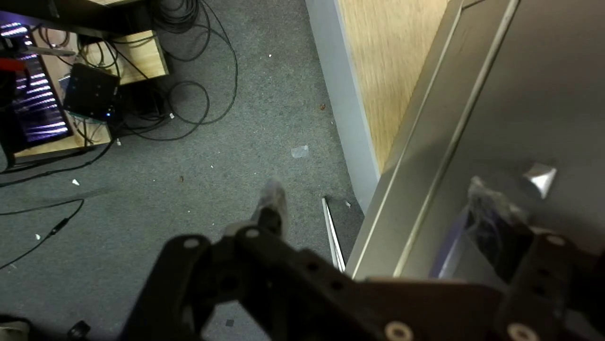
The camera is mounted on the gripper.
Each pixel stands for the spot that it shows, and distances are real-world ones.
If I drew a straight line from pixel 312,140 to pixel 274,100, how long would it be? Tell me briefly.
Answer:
Estimated: 8.2 inches.
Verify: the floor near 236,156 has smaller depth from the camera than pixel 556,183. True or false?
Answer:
false
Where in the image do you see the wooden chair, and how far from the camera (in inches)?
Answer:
This image doesn't seem to have a wooden chair in it.
